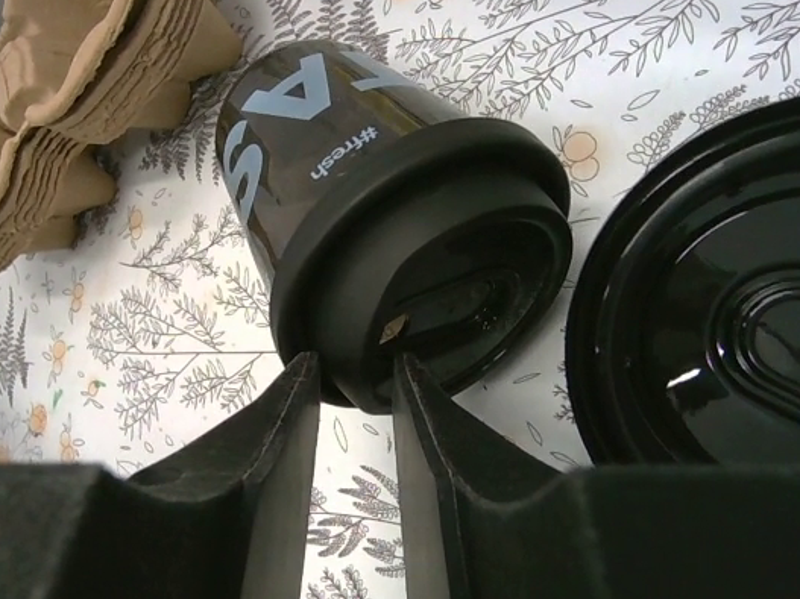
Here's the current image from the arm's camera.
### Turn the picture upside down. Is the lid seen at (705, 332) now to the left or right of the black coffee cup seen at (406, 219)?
left

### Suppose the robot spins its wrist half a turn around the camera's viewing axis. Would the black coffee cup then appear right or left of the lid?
right

